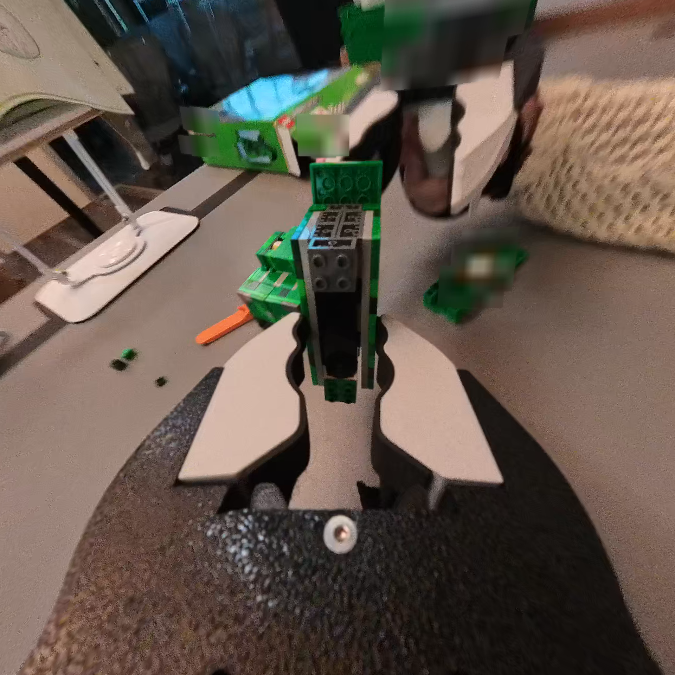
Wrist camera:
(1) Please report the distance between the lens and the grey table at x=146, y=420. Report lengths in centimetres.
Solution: 24.5 centimetres
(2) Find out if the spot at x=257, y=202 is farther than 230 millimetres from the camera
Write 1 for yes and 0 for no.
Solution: 1
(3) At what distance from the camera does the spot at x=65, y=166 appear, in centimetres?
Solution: 271.5 centimetres
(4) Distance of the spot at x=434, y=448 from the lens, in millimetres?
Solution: 68 millimetres
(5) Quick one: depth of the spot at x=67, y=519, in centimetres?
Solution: 21.0 centimetres
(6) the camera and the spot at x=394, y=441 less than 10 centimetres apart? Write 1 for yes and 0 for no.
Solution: 1
